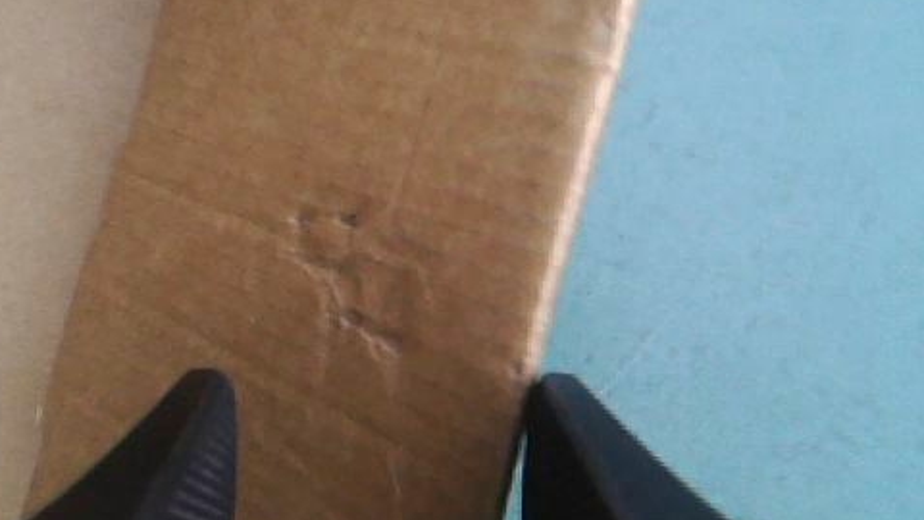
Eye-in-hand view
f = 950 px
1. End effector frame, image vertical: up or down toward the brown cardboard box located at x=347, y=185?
up
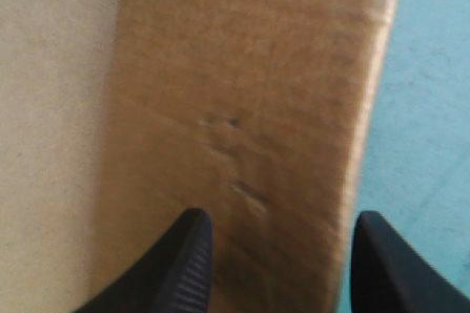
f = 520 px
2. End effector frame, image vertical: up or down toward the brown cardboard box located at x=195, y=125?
up
